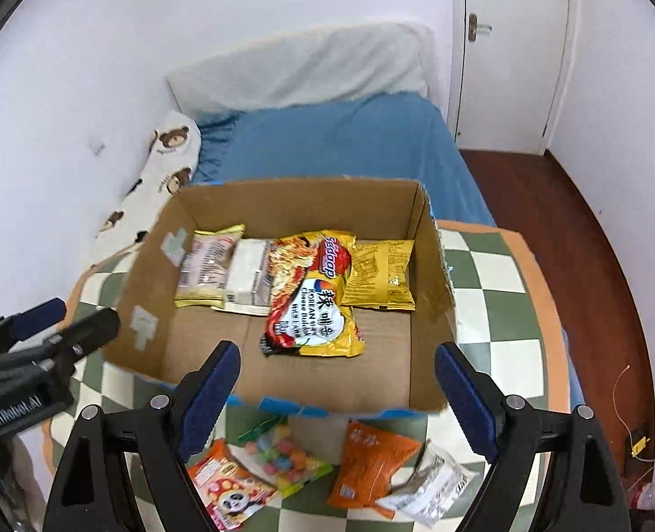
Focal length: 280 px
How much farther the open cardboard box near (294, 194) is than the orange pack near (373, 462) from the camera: 11.0 cm.
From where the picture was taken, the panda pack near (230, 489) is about 23.3 cm away.
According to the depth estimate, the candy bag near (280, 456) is 25.6 cm from the camera.
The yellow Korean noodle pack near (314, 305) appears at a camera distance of 30.3 cm.
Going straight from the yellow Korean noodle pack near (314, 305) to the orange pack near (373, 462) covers 18.6 cm.
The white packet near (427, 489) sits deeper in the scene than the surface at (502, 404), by 13.2 cm.
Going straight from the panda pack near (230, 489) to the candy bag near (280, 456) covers 8.3 cm.
